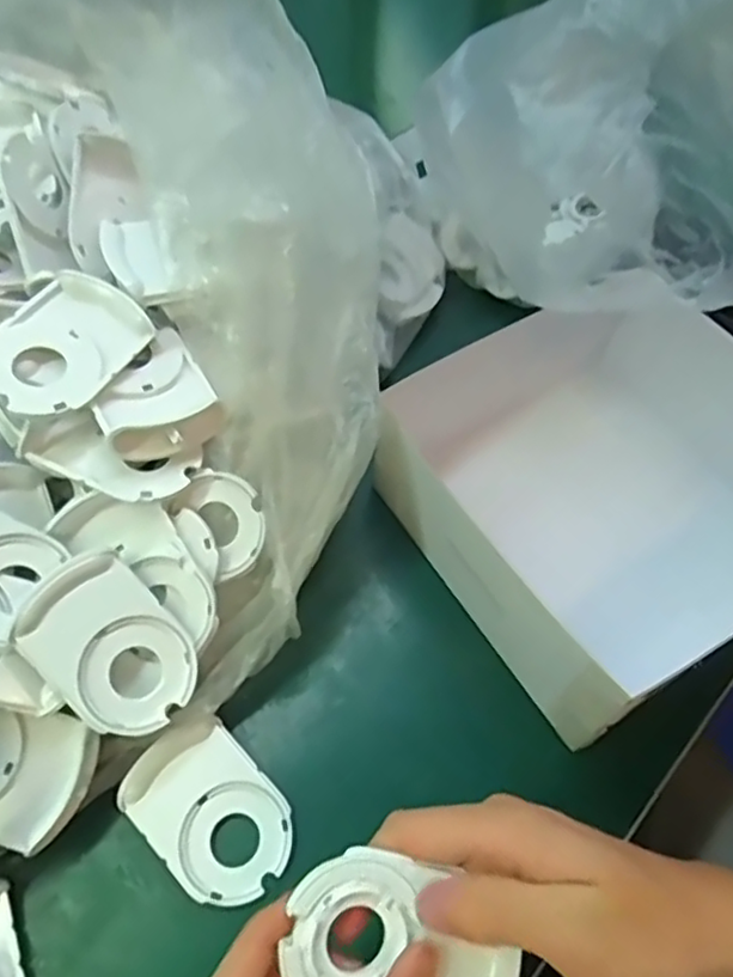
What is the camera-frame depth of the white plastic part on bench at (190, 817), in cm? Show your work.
Edges: (142, 754), (262, 895)
Physical size parallel to the image plane: about 8.9 cm
Size in the image = sqrt((262 - 142)^2 + (895 - 754)^2) = 185 px
Focal length: about 730 px
Depth = focal length * physical size / size in the image = 730 * 8.9 / 185 = 35.1 cm
